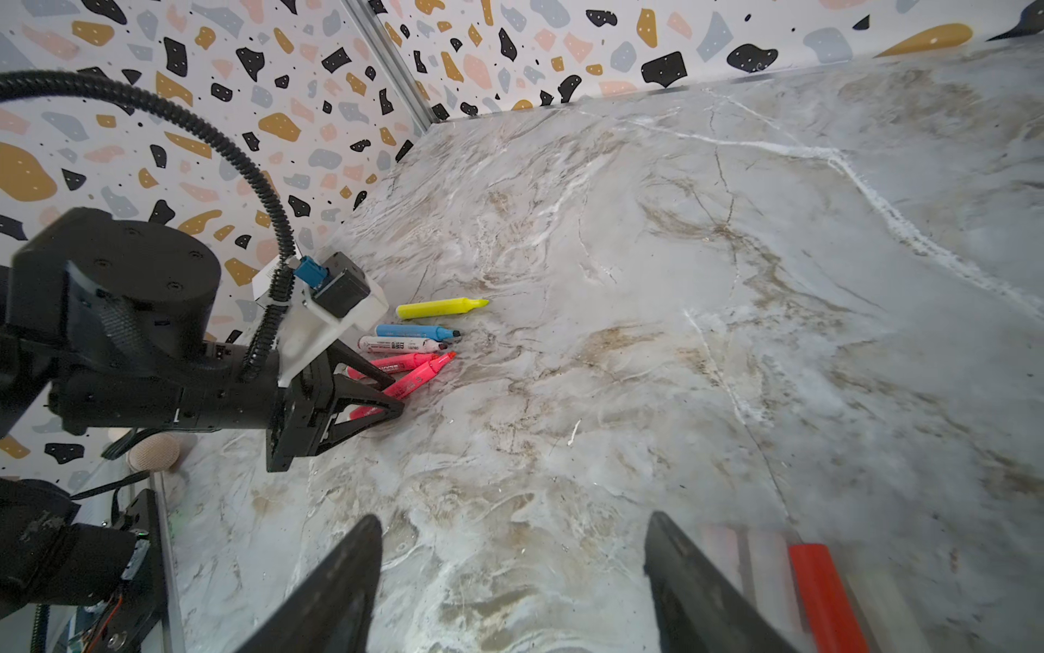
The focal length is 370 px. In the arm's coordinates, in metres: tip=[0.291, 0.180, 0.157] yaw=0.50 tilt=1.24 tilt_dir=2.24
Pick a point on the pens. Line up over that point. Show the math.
Pens: pixel (438, 308)
Going straight down, the gripper lands at: (634, 607)
Offset right in the image: about -0.152 m
Offset up in the image: about 0.246 m
Image right, in the arm's axes = (cos(yaw), sin(yaw)) = (cos(0.50), sin(0.50)) = (0.878, 0.479)
Image up, in the arm's axes = (-sin(yaw), cos(yaw)) = (-0.479, 0.878)
Move = offset right * image right + offset up * image up = -0.152 * (0.878, 0.479) + 0.246 * (-0.479, 0.878) = (-0.251, 0.143) m
Goal = tip + move = (0.291, 0.180) + (-0.251, 0.143) = (0.040, 0.323) m
Length of the move = sqrt((-0.251)^2 + 0.143^2) = 0.289 m
Lined up already (within 0.02 m)? 0.289 >= 0.02, so no
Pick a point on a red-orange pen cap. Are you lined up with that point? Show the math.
Red-orange pen cap: pixel (437, 365)
Going straight down, the gripper lands at: (634, 607)
Offset right in the image: about -0.146 m
Offset up in the image: about 0.179 m
Image right, in the arm's axes = (cos(yaw), sin(yaw)) = (cos(0.50), sin(0.50)) = (0.878, 0.479)
Image up, in the arm's axes = (-sin(yaw), cos(yaw)) = (-0.479, 0.878)
Move = offset right * image right + offset up * image up = -0.146 * (0.878, 0.479) + 0.179 * (-0.479, 0.878) = (-0.214, 0.087) m
Goal = tip + move = (0.291, 0.180) + (-0.214, 0.087) = (0.077, 0.267) m
Length of the move = sqrt((-0.214)^2 + 0.087^2) = 0.231 m
Lined up (within 0.02 m)? 0.231 >= 0.02, so no
